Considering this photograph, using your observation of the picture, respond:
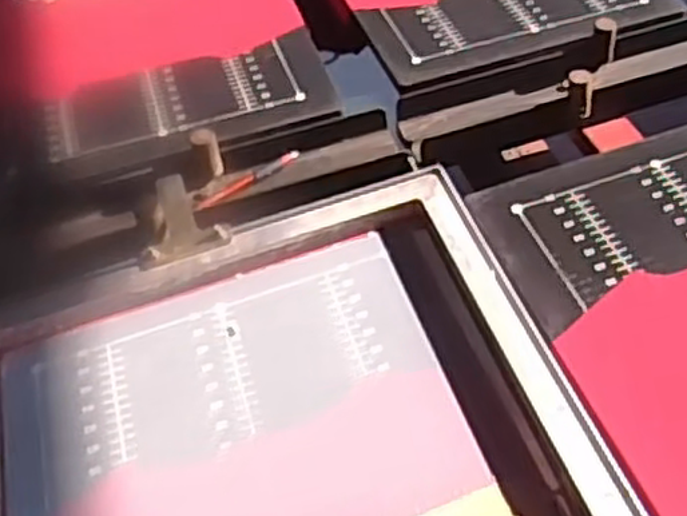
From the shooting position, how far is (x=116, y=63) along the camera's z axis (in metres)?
1.089

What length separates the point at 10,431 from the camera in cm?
77.3

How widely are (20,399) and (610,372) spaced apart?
19.19 inches

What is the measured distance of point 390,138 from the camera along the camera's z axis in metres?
0.939

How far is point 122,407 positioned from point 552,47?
0.597m

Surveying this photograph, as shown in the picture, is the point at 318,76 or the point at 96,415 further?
the point at 318,76

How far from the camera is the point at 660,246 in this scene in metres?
0.812

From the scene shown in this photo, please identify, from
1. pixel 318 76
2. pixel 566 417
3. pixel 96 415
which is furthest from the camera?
pixel 318 76

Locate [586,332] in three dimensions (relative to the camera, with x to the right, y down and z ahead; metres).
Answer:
(0.207, 0.062, 0.755)

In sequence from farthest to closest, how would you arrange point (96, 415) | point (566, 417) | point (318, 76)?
point (318, 76), point (96, 415), point (566, 417)

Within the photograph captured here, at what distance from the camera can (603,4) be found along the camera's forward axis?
1.059 metres

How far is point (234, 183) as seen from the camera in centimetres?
92.2

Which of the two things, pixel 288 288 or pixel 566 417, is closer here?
pixel 566 417

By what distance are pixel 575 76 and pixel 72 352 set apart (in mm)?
552

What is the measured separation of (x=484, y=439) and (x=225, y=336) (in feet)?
0.799

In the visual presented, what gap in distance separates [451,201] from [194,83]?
373mm

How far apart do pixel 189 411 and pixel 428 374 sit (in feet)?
0.641

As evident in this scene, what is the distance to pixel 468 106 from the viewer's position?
3.221 feet

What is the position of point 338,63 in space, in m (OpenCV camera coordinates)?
(-0.005, -0.232, 1.055)

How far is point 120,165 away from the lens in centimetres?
94.7

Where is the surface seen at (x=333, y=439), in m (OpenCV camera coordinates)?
(-0.006, 0.140, 0.727)

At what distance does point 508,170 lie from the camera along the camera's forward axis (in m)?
1.063
